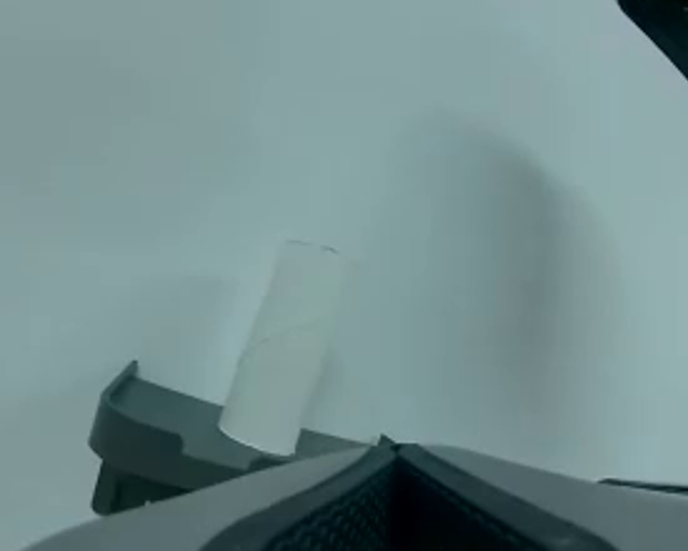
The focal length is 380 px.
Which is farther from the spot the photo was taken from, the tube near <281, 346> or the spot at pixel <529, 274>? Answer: The spot at pixel <529, 274>.
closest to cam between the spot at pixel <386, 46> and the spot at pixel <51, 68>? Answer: The spot at pixel <51, 68>.
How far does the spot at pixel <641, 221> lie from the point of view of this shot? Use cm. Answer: 42.0 cm.
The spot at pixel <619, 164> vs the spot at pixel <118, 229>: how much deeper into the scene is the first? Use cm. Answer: 20.5 cm.
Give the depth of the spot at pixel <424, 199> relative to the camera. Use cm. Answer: 28.1 cm.
